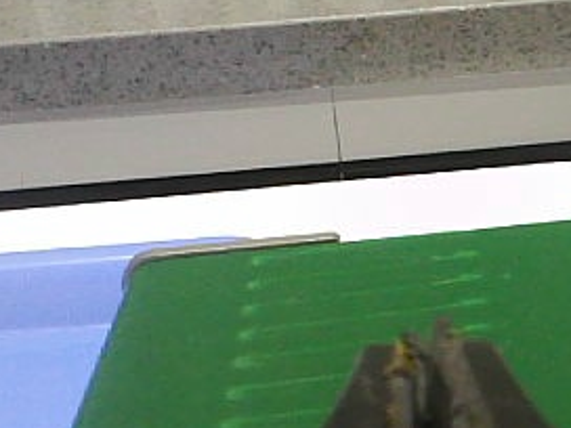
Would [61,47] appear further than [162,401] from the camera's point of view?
Yes

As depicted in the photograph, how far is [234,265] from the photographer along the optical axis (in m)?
0.377

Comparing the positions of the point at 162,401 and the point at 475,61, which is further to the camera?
the point at 475,61

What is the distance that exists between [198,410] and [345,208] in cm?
25.4

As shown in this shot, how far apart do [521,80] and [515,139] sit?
0.039 meters

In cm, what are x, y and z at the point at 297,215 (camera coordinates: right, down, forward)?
(0.6, 0.1, 55.1)

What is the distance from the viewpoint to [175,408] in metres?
0.313

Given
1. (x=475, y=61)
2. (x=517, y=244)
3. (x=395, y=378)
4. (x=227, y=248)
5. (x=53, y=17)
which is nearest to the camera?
(x=395, y=378)

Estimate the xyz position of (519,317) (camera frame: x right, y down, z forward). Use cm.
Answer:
(7.4, 3.3, 32.3)

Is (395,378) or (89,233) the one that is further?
(89,233)

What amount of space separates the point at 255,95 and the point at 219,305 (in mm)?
226

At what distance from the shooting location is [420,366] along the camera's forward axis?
0.114 metres

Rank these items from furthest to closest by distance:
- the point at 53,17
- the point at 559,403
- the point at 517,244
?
the point at 53,17 > the point at 517,244 > the point at 559,403

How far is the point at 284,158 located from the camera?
584mm

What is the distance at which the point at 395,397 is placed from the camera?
10.2 cm

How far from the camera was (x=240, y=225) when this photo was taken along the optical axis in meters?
0.551

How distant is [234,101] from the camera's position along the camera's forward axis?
56.3 cm

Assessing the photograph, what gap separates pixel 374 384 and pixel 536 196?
44.2cm

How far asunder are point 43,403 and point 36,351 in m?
0.039

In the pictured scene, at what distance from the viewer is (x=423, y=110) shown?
0.563m

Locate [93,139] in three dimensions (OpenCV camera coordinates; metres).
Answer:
(-0.104, -0.041, 0.584)

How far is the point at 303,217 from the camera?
0.547 metres

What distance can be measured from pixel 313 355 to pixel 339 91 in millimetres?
261
